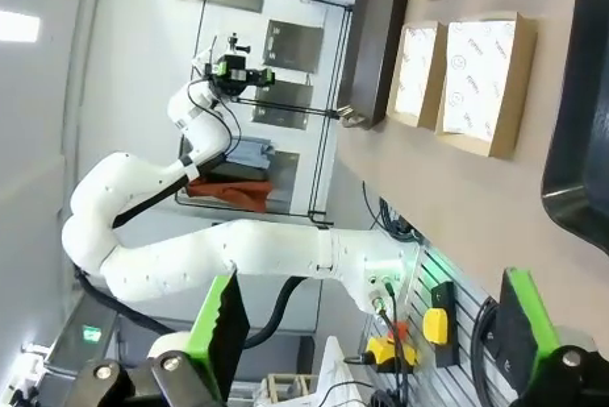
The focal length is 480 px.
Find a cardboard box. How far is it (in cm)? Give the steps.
Location: (421, 55)
Edges: (410, 125), (429, 23)
Size in the image = sqrt((429 - 410)**2 + (125 - 23)**2) = 104 px
Real size ~ 14.7 cm
Distance from the camera = focal length * real size / size in the image = 480 * 14.7 / 104 = 67.8 cm
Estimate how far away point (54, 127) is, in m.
3.428
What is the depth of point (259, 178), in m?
4.258
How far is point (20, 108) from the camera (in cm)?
272.9
